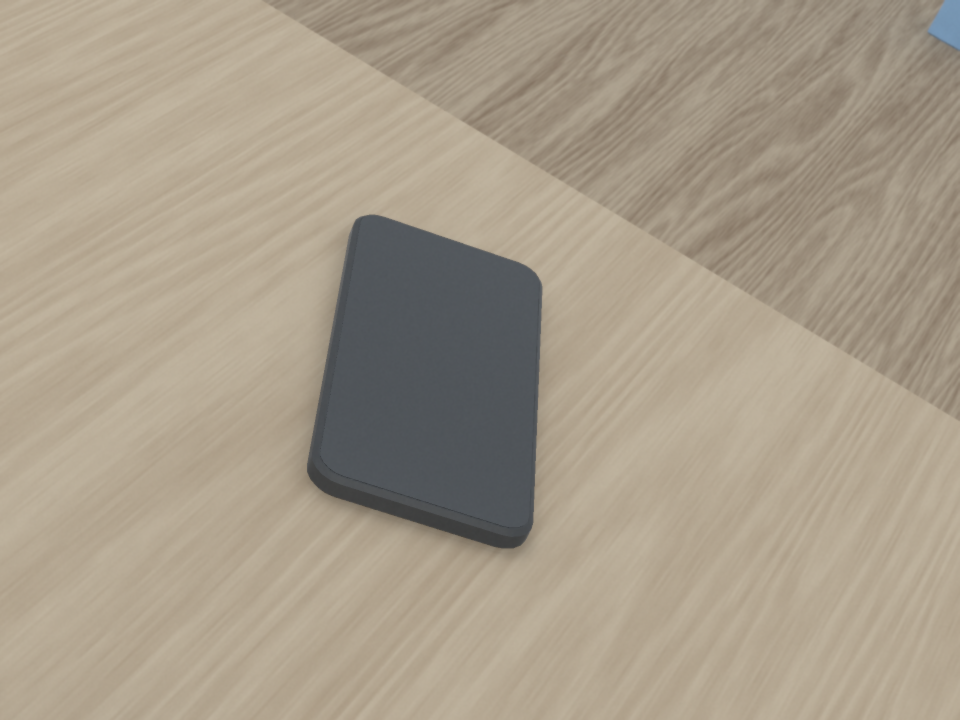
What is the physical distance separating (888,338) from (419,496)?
2030 mm

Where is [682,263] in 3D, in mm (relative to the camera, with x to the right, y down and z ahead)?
(76, -36, 752)

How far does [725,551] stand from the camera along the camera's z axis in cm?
62.8

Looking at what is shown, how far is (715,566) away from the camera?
62.0 centimetres

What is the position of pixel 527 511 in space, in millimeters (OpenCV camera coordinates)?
(14, 45, 595)

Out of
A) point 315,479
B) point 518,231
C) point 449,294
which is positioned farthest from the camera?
point 518,231

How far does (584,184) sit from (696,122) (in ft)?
1.03

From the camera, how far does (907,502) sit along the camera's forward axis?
2.247 feet

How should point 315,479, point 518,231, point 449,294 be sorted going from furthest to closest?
1. point 518,231
2. point 449,294
3. point 315,479

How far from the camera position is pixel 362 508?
58.2 centimetres

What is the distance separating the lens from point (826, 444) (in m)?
0.69

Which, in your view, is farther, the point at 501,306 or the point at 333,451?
the point at 501,306

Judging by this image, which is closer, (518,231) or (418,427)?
(418,427)

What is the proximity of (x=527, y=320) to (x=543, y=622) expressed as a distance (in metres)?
0.13

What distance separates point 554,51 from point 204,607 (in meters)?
2.35

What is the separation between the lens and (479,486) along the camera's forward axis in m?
0.60

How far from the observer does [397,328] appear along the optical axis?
2.105 feet

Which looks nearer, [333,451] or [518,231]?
[333,451]

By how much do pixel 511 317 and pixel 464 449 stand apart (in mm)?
77

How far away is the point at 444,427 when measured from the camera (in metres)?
0.61

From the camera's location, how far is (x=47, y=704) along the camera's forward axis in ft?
1.60

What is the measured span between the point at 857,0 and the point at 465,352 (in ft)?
9.35

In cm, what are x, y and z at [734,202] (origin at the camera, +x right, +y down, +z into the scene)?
(33.7, -20.9, 266.8)
